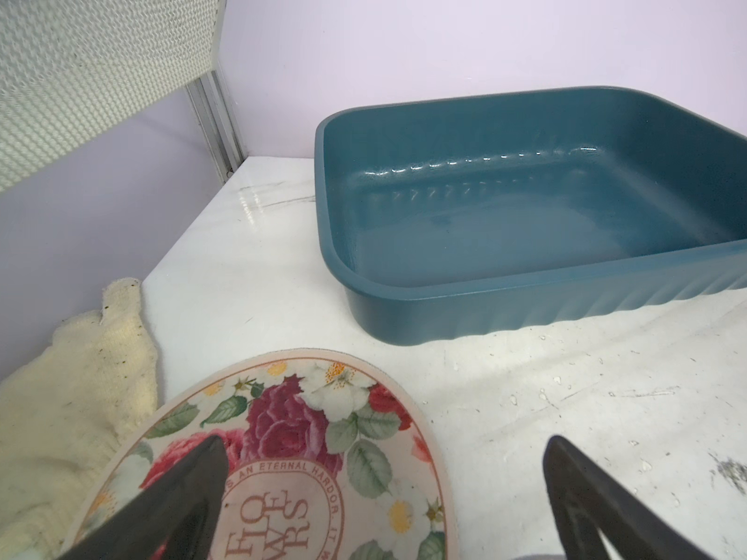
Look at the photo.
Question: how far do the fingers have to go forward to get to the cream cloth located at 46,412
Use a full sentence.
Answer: Ignoring sideways offset, the cream cloth located at 46,412 is ahead of the fingertips along the gripper's pointing direction by 6.7 cm.

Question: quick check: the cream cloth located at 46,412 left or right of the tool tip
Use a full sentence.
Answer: Aligning the TCP with the cream cloth located at 46,412 requires a shift to the left.

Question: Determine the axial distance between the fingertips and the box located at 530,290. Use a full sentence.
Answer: Along the tool axis, the box located at 530,290 sits beyond the tool tip by 8.8 cm.

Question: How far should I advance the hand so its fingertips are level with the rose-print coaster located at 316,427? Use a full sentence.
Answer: The approach-axis offset between the TCP and the rose-print coaster located at 316,427 is 6.0 cm.

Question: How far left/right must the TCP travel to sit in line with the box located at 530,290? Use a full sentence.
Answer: Laterally, the box located at 530,290 lies away from the gripper tips by 7.6 cm right.

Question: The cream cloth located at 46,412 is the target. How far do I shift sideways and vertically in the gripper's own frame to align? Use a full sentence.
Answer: The in-plane displacement from the gripper axis to the cream cloth located at 46,412 amounts to 20.0 cm left and 6.0 cm down.

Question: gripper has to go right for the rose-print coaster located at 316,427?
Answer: nope

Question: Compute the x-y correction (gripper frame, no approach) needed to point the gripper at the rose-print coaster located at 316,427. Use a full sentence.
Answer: In the gripper's own frame, pointing the fingers straight at the rose-print coaster located at 316,427 calls for a shift of 4.2 cm left and 6.4 cm down.

